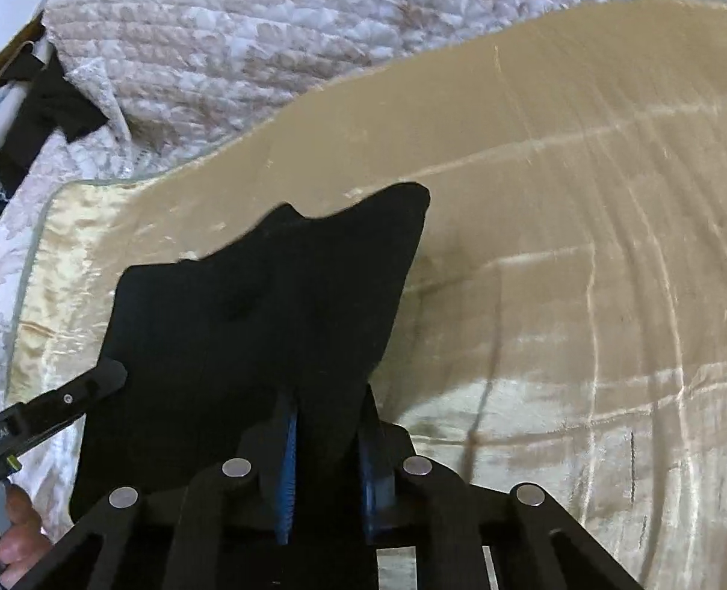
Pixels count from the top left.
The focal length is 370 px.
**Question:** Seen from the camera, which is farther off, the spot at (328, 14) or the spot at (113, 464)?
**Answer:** The spot at (328, 14).

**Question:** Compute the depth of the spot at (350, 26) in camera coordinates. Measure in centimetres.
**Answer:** ~36 cm.

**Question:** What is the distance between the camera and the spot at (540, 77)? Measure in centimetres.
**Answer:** ~20 cm.

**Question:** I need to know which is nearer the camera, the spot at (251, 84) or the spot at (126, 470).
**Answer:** The spot at (126, 470).

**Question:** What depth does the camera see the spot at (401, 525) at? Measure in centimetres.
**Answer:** ~7 cm.

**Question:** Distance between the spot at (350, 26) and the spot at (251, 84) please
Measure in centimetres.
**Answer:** ~16 cm.

